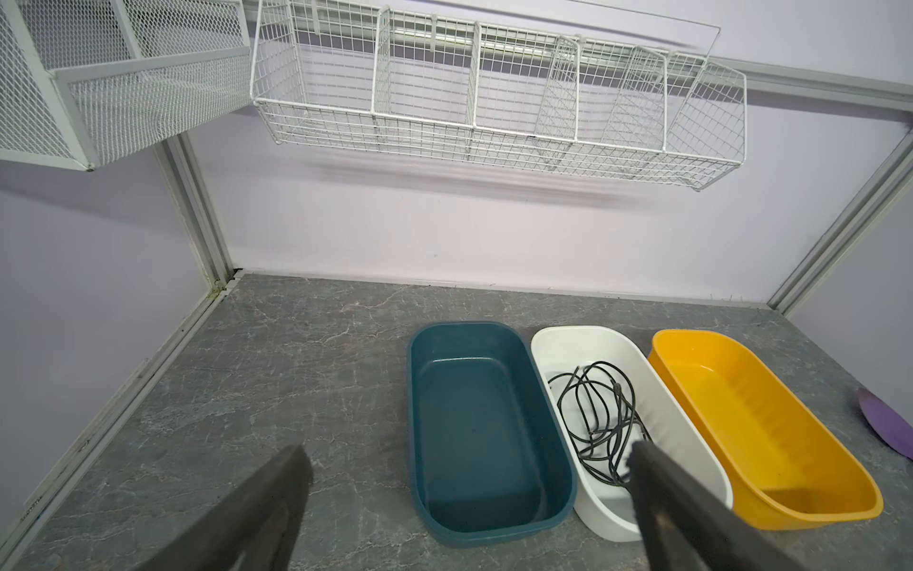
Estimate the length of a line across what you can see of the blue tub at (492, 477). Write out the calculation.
Real size ≈ 24.9 cm
Edge pixels: (480, 322), (498, 542)
Size in pixels = sqrt((498 - 480)^2 + (542 - 322)^2) = 221 px
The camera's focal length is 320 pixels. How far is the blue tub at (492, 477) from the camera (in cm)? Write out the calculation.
Distance from the camera = focal length * real size / size in pixels = 320 * 24.9 / 221 = 36.1 cm
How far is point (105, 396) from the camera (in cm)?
41.4
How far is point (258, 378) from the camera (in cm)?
43.3
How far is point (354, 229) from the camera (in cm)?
59.4
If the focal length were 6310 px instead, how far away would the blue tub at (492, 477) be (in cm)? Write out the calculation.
Distance from the camera = focal length * real size / size in pixels = 6310 * 24.9 / 221 = 710.9 cm
